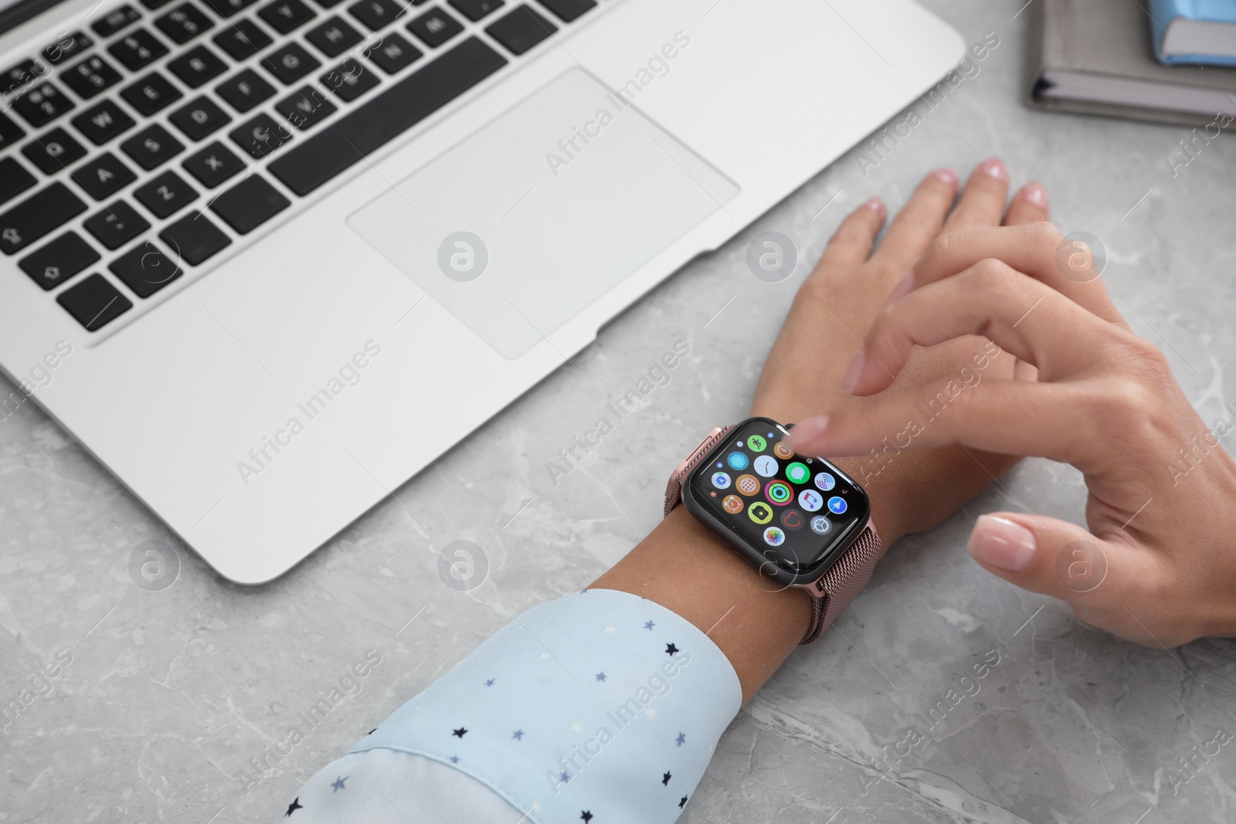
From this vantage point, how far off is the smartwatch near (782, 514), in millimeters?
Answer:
It's about 348 mm away.
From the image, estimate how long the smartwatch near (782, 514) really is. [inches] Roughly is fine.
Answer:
About 2 in, I think.
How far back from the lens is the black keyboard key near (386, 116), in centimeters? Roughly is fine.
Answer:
Approximately 40 cm.
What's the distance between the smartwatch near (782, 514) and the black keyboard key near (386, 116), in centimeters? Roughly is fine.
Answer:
Looks like 16 cm.
